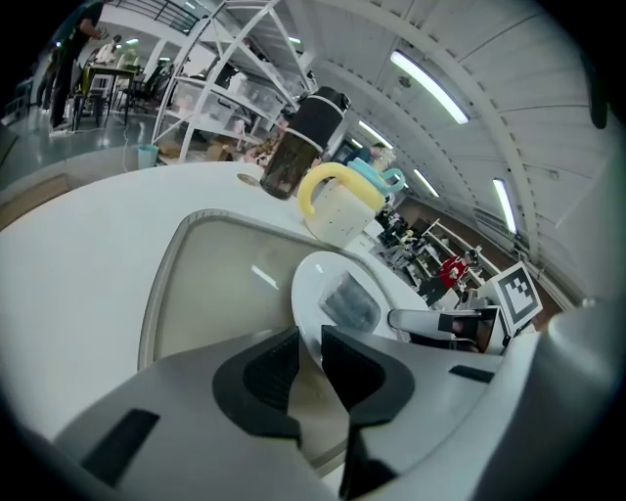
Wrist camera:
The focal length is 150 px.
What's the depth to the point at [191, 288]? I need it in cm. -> It's about 9.6 cm away.
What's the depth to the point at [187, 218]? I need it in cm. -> It's about 13.4 cm away.
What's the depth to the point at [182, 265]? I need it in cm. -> It's about 10.2 cm away.
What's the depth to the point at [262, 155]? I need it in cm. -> It's about 128.2 cm away.
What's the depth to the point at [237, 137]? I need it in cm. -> It's about 141.8 cm away.
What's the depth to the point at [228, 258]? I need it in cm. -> It's about 13.7 cm away.
